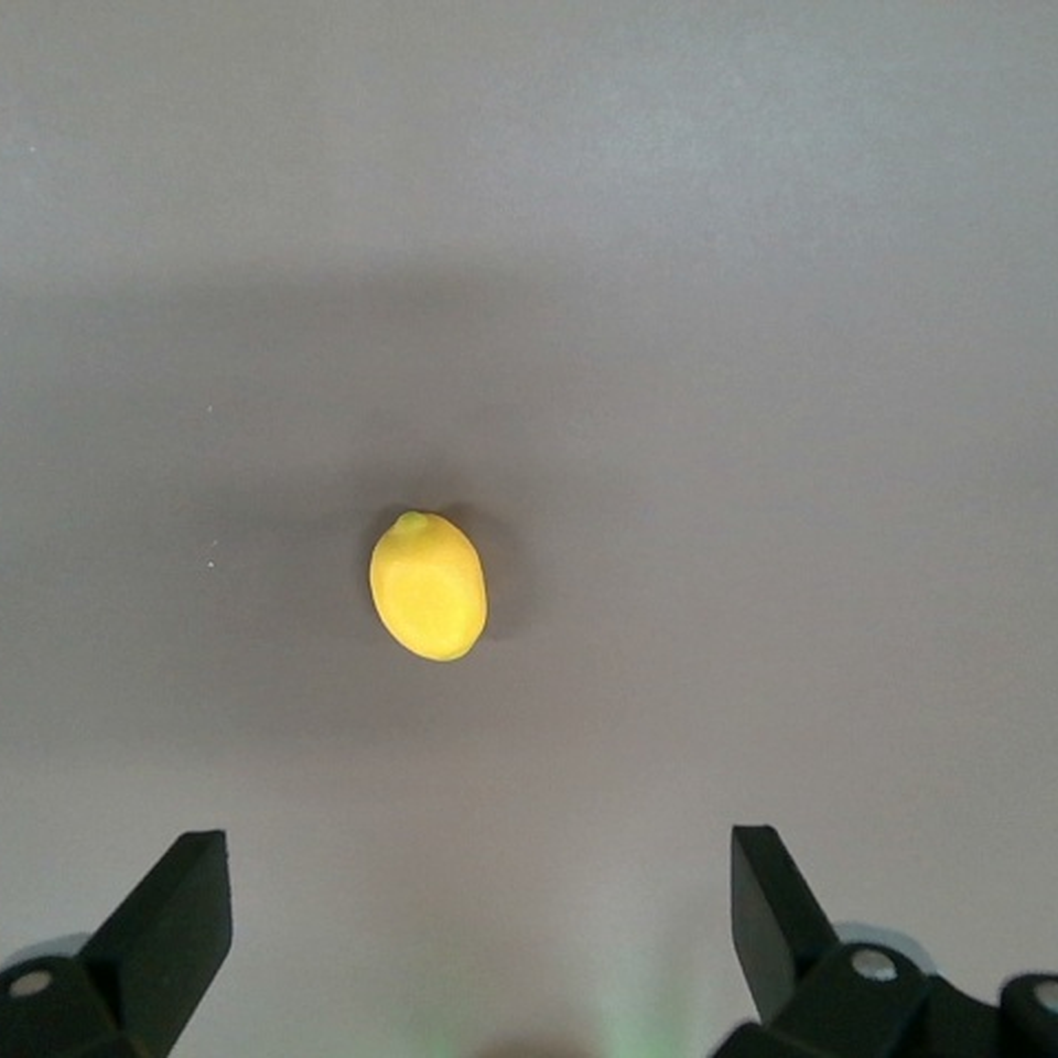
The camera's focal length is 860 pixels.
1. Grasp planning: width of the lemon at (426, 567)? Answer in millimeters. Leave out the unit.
63
